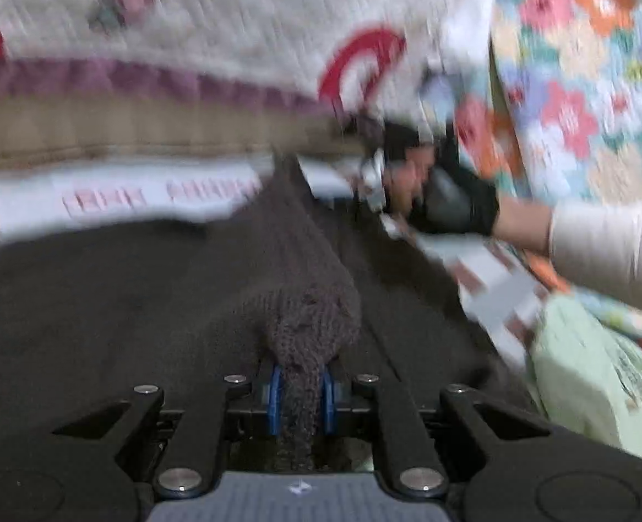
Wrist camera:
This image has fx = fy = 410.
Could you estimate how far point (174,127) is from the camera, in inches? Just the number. 20.6
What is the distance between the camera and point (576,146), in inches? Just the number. 29.4
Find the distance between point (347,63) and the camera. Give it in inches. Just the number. 24.2
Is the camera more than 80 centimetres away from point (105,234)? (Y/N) N
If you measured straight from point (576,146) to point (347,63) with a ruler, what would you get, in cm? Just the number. 53.7
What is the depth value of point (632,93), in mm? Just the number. 652
